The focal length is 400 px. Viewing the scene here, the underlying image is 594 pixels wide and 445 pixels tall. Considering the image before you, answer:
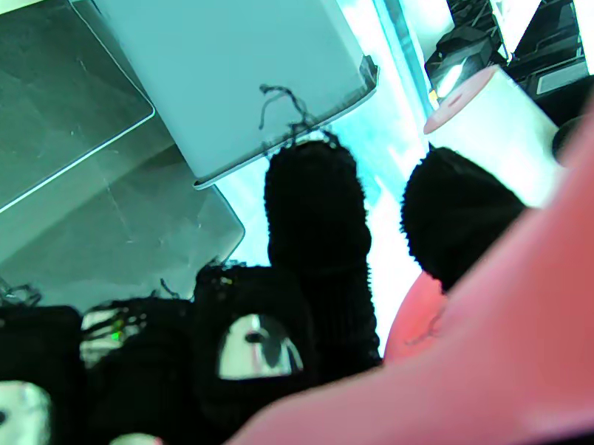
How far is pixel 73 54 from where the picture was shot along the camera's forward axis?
18.69 inches

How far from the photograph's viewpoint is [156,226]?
49.6cm

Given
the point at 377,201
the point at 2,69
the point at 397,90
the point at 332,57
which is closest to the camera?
the point at 332,57

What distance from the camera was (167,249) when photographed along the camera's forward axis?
498 millimetres

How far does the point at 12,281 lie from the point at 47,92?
21.9cm

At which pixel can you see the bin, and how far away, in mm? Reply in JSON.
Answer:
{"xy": [247, 57], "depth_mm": 393}

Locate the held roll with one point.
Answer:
(490, 130)

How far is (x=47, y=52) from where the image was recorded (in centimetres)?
45.4

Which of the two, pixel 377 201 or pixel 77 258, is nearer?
pixel 77 258

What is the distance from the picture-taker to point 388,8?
3.230 ft

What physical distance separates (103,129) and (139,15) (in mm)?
147

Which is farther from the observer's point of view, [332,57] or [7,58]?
[7,58]

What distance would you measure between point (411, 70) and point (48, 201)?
36.68 inches

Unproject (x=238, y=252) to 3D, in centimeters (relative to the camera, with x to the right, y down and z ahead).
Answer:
(-8.5, 4.2, 56.8)

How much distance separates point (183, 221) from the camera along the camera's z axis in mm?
522

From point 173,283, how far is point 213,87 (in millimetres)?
239

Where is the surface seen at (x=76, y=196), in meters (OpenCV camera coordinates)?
(-0.251, -0.029, 0.440)

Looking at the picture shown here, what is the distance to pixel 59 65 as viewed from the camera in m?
0.46

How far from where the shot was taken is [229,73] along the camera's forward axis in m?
0.41
